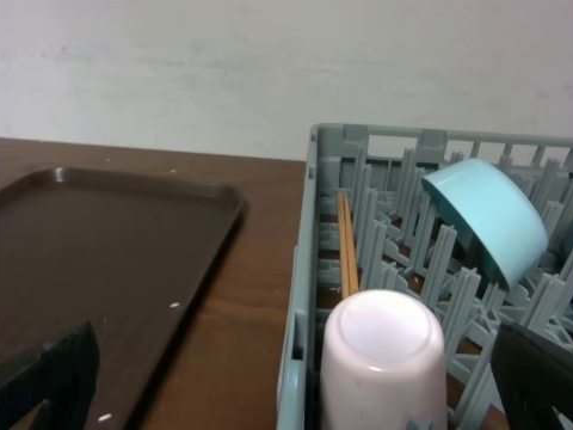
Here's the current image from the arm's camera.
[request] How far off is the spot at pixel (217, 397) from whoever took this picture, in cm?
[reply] 26.6cm
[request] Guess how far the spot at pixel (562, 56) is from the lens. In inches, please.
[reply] 19.3in
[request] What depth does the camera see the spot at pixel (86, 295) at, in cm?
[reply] 34.5cm
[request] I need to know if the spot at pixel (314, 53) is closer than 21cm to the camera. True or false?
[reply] false
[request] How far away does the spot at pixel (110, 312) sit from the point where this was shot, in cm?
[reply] 32.9cm
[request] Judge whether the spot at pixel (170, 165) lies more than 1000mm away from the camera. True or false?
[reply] false
